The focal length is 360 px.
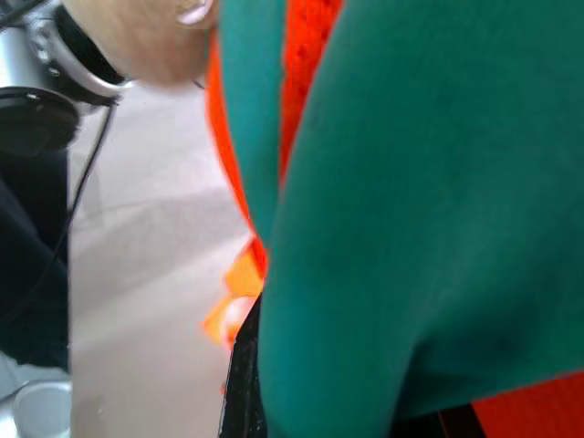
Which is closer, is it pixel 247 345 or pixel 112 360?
pixel 247 345

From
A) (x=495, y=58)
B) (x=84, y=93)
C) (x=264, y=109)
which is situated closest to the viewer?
(x=495, y=58)

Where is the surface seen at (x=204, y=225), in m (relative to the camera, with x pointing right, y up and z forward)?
(-0.078, -0.007, 0.343)

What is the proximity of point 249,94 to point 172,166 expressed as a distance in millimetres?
359

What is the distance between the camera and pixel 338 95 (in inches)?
2.12

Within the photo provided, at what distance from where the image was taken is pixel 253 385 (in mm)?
63

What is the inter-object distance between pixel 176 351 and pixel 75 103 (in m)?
0.190

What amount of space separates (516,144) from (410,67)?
0.063ft

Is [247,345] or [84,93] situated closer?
[247,345]

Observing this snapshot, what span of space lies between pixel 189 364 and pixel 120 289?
0.098m

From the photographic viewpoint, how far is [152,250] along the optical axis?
329 mm

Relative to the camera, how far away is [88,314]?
0.949 ft

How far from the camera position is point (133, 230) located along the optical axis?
1.141 feet

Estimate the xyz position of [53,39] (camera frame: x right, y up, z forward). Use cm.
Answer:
(-14.4, 11.1, 22.0)

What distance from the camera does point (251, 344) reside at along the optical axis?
0.222ft

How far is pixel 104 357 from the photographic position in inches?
10.38

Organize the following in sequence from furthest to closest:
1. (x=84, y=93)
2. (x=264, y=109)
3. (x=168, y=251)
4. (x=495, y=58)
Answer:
(x=168, y=251) → (x=84, y=93) → (x=264, y=109) → (x=495, y=58)

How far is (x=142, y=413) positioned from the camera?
23.3cm

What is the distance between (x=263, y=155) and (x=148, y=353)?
0.787 ft

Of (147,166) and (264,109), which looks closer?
(264,109)

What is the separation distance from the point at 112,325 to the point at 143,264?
0.059 meters

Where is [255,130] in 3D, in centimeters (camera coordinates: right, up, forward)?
(-0.6, 1.8, 7.2)

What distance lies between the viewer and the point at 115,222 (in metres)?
0.358
